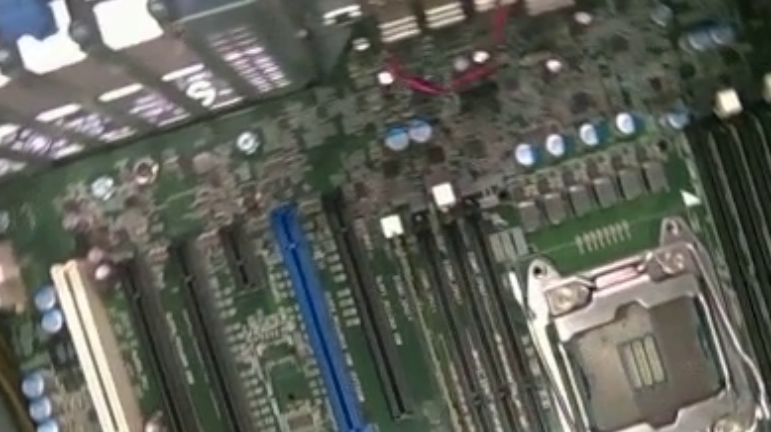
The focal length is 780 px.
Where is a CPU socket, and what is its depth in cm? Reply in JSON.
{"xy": [657, 381], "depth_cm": 31.0}
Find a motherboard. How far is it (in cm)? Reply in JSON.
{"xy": [339, 312], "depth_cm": 30.8}
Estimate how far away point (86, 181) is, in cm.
30.4
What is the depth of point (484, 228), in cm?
30.9
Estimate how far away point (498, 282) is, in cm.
30.8
